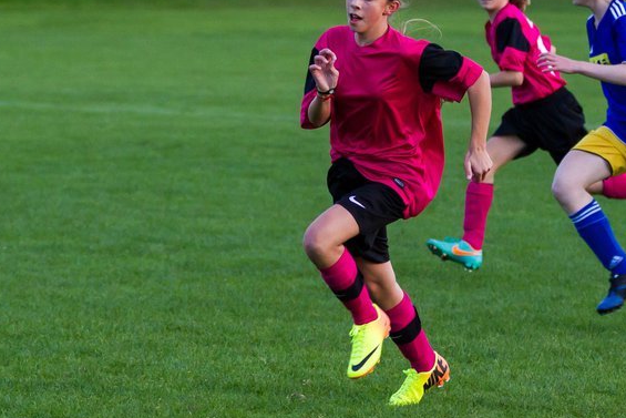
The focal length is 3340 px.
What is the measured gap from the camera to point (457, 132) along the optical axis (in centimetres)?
2984

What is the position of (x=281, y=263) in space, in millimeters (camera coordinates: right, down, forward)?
(-164, 287, 17688)

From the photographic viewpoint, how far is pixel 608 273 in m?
17.1

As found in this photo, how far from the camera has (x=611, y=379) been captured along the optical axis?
41.7 feet

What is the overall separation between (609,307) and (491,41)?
290 cm

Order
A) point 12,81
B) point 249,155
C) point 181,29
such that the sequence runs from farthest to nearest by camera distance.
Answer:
point 181,29 → point 12,81 → point 249,155

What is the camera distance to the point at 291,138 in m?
28.7

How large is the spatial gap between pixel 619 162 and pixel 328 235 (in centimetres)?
357

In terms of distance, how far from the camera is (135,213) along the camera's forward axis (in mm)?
20881

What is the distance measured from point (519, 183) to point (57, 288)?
26.7 feet

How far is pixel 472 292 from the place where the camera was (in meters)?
16.3

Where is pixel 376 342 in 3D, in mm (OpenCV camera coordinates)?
(237, 500, 12569)

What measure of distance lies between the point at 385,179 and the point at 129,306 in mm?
3342

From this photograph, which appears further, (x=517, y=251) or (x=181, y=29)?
(x=181, y=29)

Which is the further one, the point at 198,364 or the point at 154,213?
the point at 154,213

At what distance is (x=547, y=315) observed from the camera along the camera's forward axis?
15.2 m

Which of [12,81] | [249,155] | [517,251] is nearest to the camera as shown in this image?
[517,251]

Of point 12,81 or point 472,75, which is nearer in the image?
point 472,75

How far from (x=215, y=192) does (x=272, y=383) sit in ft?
33.3

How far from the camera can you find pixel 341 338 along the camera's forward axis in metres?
14.2

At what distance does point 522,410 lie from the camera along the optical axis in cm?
1181

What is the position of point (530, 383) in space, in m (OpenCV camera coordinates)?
(0.82, 0.66, 12.60)

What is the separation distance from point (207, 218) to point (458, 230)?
5.13ft
